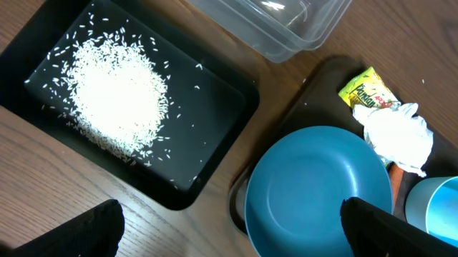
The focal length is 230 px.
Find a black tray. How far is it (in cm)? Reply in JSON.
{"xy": [217, 107], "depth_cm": 32.5}
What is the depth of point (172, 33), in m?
0.314
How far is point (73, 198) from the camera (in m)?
0.297
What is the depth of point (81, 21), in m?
0.303
